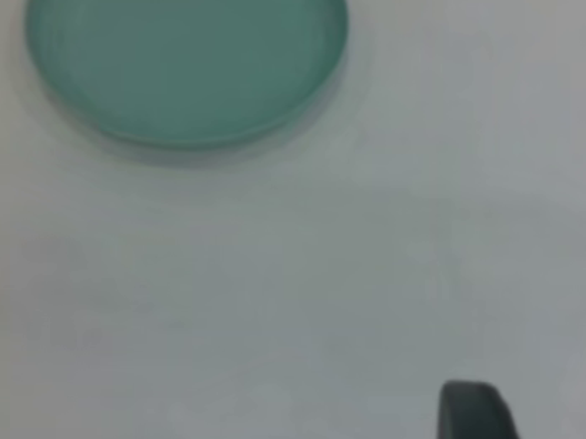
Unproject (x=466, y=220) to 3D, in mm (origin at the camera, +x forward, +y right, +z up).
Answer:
(498, 99, 0)

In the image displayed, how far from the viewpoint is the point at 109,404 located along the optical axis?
0.436 meters

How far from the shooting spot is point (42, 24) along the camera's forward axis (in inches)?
21.39

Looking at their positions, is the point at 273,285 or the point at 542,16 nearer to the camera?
the point at 273,285

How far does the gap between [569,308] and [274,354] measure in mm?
162

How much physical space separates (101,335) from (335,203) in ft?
0.496

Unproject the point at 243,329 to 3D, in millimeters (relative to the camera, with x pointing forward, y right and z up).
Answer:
(459, -27, -59)

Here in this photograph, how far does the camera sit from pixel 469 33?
0.569 meters

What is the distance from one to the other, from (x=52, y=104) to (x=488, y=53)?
27.6 centimetres

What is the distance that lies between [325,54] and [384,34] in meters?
0.046

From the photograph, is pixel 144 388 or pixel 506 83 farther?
pixel 506 83

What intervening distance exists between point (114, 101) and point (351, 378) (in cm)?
22.1

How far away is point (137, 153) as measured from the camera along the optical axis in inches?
20.17

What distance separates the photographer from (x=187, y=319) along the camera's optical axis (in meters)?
0.461

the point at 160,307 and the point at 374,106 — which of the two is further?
the point at 374,106

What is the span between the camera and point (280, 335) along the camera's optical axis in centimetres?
45.9

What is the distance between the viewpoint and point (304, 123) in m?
0.529

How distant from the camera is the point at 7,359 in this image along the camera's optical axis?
44.6 cm

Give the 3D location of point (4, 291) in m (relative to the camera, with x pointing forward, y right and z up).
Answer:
(0.465, -0.155, -0.039)

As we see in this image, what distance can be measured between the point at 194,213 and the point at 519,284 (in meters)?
0.185

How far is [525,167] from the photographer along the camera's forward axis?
0.518 m
